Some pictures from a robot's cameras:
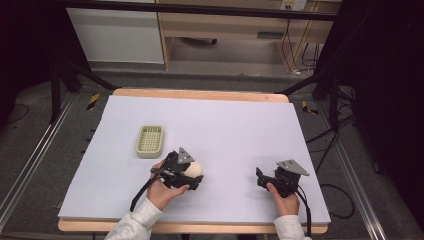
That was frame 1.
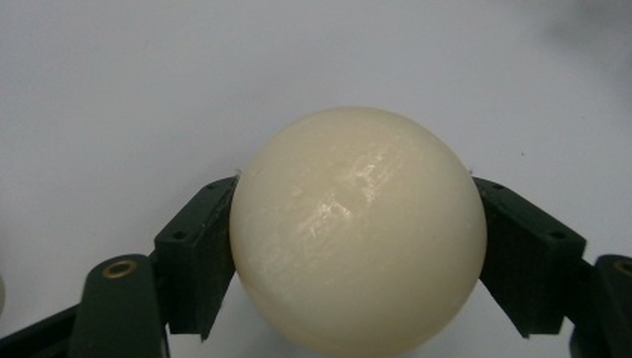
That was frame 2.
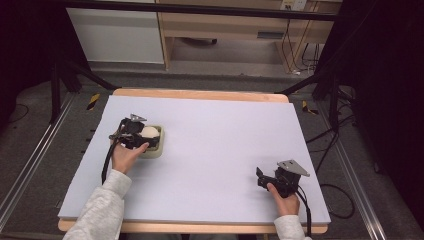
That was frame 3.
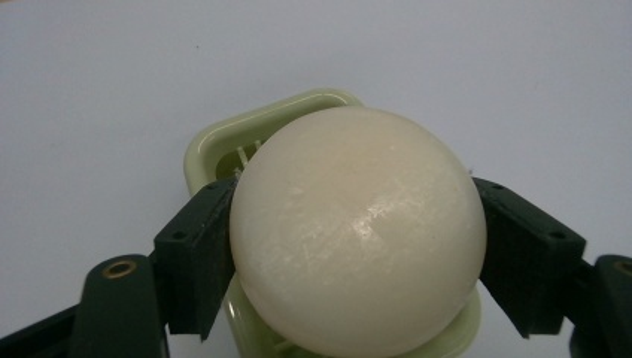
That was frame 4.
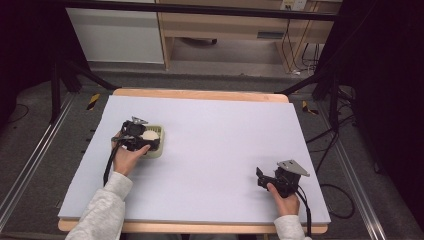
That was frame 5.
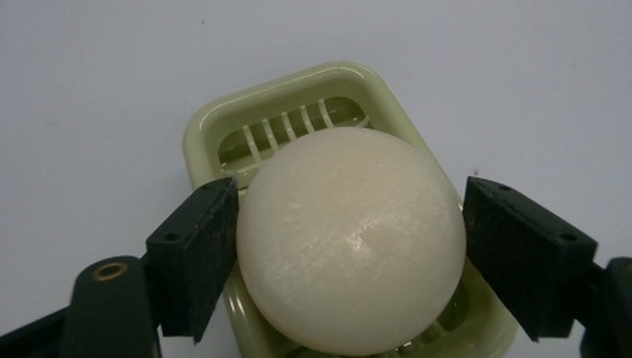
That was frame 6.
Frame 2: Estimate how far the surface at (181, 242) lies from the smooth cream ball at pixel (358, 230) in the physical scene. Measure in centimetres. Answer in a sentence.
As the crow flies, the smooth cream ball at pixel (358, 230) to the surface at (181, 242) is 4 cm.
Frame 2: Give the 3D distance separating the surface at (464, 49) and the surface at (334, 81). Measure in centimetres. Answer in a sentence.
The straight-line distance between the surface at (464, 49) and the surface at (334, 81) is 8 cm.
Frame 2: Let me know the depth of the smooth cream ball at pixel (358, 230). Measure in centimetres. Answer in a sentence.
From the look of it, the smooth cream ball at pixel (358, 230) is 6 cm from the camera.
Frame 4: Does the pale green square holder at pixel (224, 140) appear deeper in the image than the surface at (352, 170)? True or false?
True.
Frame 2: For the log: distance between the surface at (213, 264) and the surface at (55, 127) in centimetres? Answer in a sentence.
The surface at (213, 264) and the surface at (55, 127) are 16 cm apart.
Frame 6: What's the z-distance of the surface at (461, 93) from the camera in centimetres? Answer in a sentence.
The camera is separated from the surface at (461, 93) by 17 cm.
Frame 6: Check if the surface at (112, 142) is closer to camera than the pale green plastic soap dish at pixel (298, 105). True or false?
False.
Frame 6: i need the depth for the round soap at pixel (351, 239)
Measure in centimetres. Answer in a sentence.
Measured from the camera, the round soap at pixel (351, 239) is 6 cm away.
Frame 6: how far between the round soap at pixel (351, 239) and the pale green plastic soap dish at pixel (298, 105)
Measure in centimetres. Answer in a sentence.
Measured point to point, the round soap at pixel (351, 239) and the pale green plastic soap dish at pixel (298, 105) are 9 cm apart.
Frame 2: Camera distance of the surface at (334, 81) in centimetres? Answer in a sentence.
The range from the camera to the surface at (334, 81) is 18 cm.
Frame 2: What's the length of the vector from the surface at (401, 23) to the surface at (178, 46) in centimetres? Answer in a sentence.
The estimated distance from the surface at (178, 46) to the surface at (401, 23) is 14 cm.
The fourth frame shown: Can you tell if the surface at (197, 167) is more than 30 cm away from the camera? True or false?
False.
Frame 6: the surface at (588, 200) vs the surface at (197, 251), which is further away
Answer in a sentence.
Measured from the camera, the farther of the surface at (588, 200) and the surface at (197, 251) is the surface at (588, 200).
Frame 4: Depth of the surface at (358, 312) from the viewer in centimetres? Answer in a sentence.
The range from the camera to the surface at (358, 312) is 6 cm.
